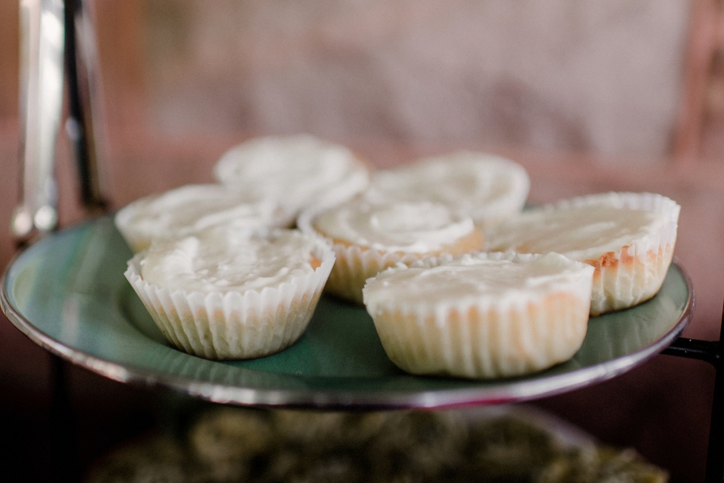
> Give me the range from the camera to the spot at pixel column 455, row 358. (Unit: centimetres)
24.8
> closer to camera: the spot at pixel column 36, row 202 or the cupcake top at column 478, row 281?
cupcake top at column 478, row 281
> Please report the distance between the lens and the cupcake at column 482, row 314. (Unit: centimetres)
24.8
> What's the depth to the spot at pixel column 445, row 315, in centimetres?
25.0
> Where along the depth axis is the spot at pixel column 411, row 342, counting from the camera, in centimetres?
25.2
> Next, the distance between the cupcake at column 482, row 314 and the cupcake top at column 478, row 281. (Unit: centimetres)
1.6
